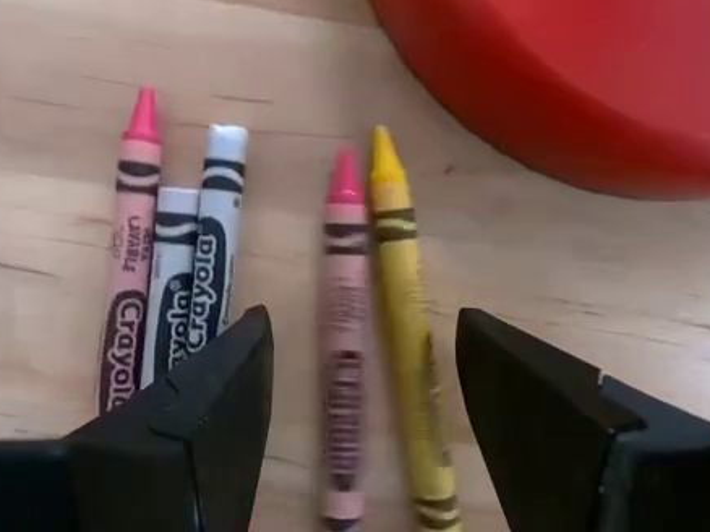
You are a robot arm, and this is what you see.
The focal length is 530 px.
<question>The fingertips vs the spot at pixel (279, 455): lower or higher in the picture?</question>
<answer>higher</answer>
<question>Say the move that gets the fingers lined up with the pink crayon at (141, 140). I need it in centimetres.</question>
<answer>left by 4.9 cm / up by 3.7 cm</answer>
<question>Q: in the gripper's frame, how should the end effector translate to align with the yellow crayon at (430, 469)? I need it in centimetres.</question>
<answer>right by 1.2 cm / down by 2.9 cm</answer>
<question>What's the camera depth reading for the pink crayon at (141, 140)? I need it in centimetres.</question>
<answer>11.0 cm</answer>
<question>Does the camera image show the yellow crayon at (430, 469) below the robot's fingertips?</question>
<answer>yes</answer>
